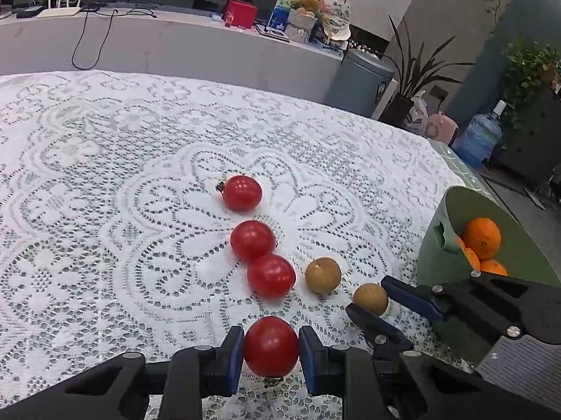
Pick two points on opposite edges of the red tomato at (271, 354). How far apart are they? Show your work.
Physical span ≈ 2.9 cm
Opposite edges: (271, 316), (271, 377)
Span in the image = 377 - 316 = 61 px
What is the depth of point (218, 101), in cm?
40.5
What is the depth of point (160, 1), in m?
1.193
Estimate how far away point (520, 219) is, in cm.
187.0
